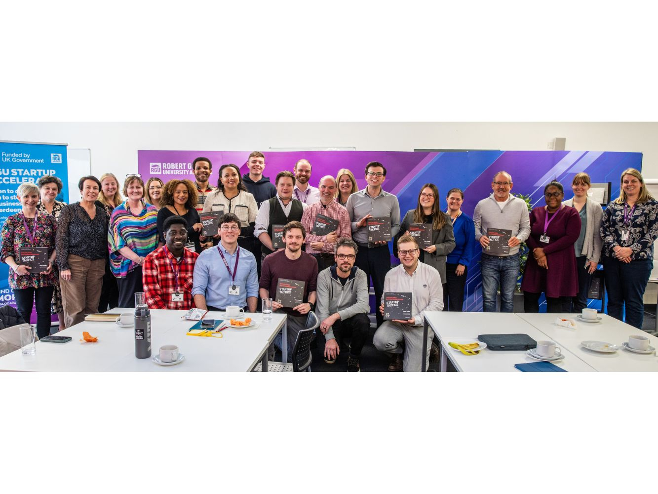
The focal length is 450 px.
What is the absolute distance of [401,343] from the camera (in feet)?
12.0

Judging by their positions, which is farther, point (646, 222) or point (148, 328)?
point (646, 222)

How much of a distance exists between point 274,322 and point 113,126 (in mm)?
6407

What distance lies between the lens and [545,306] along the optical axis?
5488mm

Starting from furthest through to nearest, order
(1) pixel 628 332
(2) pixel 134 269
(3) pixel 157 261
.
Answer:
(2) pixel 134 269, (3) pixel 157 261, (1) pixel 628 332

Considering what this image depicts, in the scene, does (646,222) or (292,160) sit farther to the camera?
(292,160)

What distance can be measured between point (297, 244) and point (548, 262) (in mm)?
2600

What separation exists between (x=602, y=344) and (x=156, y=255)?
10.2 ft

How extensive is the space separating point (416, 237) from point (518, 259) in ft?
3.55

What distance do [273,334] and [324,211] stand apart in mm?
1849

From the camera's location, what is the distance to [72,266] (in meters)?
4.16

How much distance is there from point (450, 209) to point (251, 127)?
168 inches

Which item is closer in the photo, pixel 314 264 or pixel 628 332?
pixel 628 332

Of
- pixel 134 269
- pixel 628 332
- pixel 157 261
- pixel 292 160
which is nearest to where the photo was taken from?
pixel 628 332

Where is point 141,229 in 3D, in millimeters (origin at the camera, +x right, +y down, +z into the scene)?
(-1719, -156, 4160)

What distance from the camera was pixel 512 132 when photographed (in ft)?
25.1

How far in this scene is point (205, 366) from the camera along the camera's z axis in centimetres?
226

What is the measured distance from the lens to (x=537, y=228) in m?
4.55

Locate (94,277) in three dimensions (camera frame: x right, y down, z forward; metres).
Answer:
(-2.20, 0.29, 4.26)

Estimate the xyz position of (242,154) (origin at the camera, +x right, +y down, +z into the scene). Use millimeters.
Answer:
(-1064, -1134, 5578)

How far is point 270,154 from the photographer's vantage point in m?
5.50

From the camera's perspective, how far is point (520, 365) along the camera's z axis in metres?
2.31

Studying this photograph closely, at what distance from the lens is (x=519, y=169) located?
5.48 m
